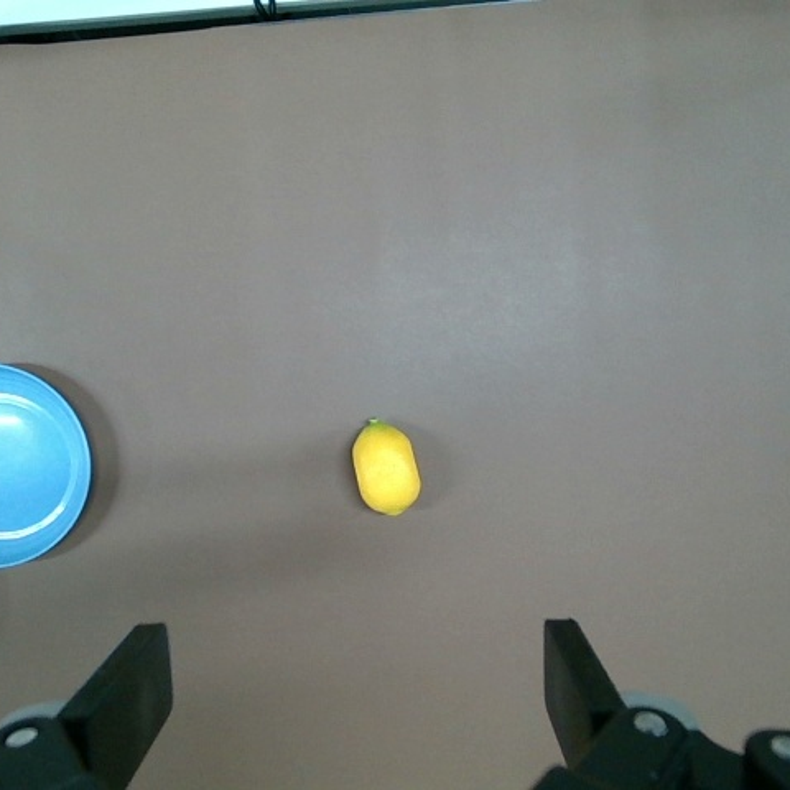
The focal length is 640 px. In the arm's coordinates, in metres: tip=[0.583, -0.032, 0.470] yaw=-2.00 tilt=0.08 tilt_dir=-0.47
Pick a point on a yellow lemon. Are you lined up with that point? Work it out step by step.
Yellow lemon: pixel (384, 456)
Going straight down, the gripper lands at: (383, 446)
Gap right in the image ≈ 0.001 m
Gap up in the image ≈ -0.009 m
Image right, in the arm's axes = (cos(yaw), sin(yaw)) = (cos(-2.00), sin(-2.00)) = (-0.416, -0.909)
Image up, in the arm's axes = (-sin(yaw), cos(yaw)) = (0.909, -0.416)
Move = gap right * image right + gap up * image up = 0.001 * (-0.416, -0.909) + (-0.009) * (0.909, -0.416) = (-0.009, 0.003) m
Goal = tip + move = (0.583, -0.032) + (-0.009, 0.003) = (0.574, -0.029) m
Length of the move = sqrt((-0.009)^2 + 0.003^2) = 0.009 m
Lined up (within 0.02 m)? 0.009 < 0.02, so yes
